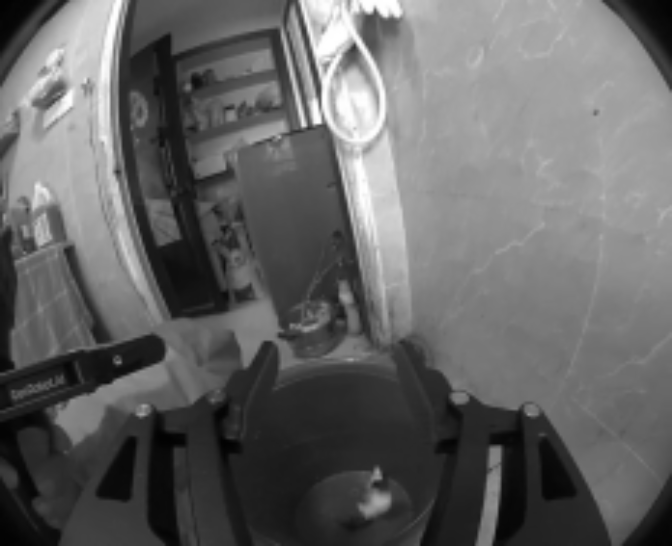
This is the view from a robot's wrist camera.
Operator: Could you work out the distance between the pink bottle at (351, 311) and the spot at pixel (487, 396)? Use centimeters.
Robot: 60.9
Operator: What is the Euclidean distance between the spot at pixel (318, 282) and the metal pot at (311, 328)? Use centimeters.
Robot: 24.1
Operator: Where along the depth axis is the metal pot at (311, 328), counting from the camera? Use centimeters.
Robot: 94.4
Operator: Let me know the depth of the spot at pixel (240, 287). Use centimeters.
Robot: 157.9
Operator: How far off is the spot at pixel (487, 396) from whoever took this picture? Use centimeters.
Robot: 52.3
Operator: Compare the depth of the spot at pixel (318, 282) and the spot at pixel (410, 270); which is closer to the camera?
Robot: spot at pixel (410, 270)
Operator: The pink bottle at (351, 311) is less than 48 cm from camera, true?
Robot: Nope.
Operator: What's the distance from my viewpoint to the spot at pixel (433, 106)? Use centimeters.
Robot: 43.0
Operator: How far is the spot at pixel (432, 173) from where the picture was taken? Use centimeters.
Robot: 53.5
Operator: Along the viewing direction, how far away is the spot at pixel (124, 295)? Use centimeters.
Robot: 61.0
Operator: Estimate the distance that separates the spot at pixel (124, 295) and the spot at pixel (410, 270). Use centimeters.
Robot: 92.5
